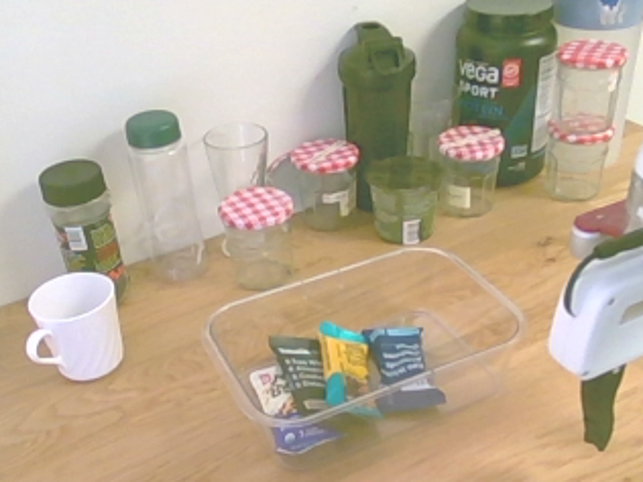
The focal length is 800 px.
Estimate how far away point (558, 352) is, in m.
0.549
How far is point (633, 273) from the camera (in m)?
0.514
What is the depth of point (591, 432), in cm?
62.7
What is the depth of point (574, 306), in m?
0.525
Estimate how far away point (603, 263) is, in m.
0.514
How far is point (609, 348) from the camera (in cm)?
54.0
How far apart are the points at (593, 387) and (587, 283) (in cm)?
11.2
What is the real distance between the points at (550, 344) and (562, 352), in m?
0.012
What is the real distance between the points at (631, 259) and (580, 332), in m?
0.058
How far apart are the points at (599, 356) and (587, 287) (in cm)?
5.3
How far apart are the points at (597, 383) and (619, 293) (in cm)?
9.7
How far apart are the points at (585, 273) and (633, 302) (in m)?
0.047
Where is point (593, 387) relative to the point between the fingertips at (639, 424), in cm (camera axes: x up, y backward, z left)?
3.4, 5.2, 5.6
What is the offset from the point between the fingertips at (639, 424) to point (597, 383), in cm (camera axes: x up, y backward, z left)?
3.7, 6.0, 5.5
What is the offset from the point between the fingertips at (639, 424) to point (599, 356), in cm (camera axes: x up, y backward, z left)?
5.9, 10.7, 7.1
